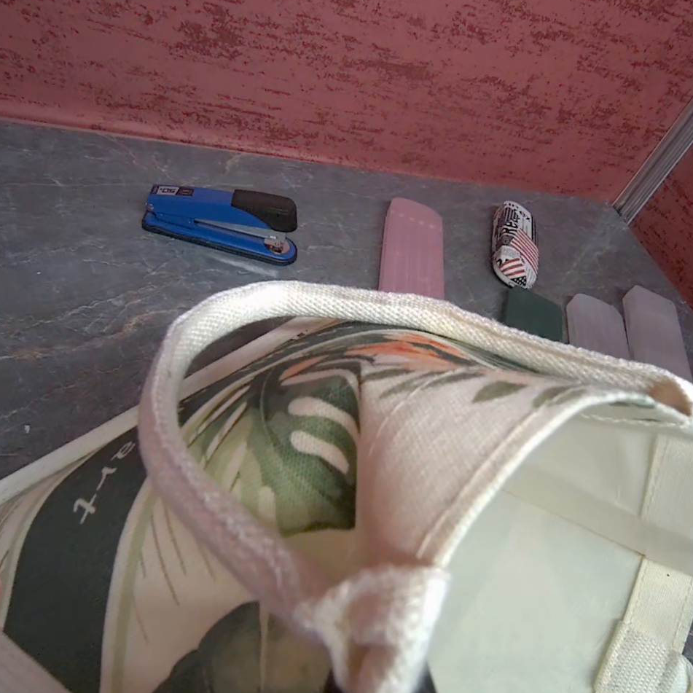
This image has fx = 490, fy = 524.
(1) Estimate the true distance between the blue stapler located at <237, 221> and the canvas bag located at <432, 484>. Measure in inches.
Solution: 18.6
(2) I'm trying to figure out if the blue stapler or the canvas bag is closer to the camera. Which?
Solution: canvas bag
